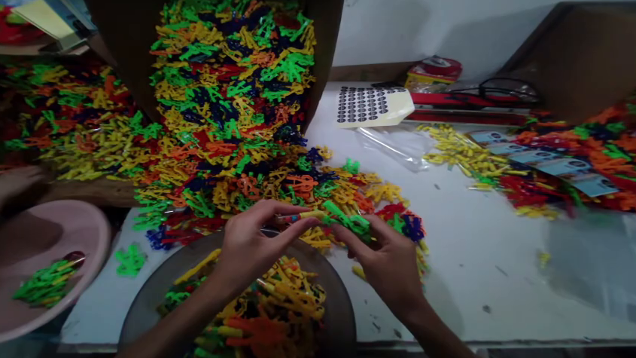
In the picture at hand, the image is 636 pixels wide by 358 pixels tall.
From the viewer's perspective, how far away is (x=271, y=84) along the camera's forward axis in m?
0.645

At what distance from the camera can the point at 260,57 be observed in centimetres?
59.9

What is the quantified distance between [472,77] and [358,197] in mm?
961

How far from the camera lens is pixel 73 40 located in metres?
0.450

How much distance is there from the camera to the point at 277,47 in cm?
60.4

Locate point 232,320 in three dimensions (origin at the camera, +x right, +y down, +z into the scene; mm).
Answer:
(-123, 265, 355)

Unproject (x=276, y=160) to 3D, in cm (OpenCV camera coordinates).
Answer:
(-11.4, -6.8, 63.9)

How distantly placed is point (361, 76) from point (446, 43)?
1.207ft

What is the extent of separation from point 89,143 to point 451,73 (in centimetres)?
134.4

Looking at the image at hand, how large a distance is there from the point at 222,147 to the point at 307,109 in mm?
302

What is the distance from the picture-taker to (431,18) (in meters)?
0.983

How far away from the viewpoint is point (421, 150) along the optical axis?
806 mm

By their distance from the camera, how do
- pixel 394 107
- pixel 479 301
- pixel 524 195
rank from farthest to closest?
1. pixel 394 107
2. pixel 524 195
3. pixel 479 301

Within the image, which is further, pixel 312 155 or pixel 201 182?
pixel 312 155

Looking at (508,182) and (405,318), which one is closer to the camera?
(405,318)

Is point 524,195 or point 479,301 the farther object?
point 524,195

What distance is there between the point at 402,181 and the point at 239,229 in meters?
0.571

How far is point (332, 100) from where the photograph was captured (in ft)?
3.271

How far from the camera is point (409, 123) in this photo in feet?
3.070

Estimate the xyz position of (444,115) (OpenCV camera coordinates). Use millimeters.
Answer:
(452, -308, 913)

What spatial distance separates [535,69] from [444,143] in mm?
601

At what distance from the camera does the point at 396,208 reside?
2.118 feet

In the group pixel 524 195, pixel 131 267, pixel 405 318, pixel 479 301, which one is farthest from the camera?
pixel 524 195
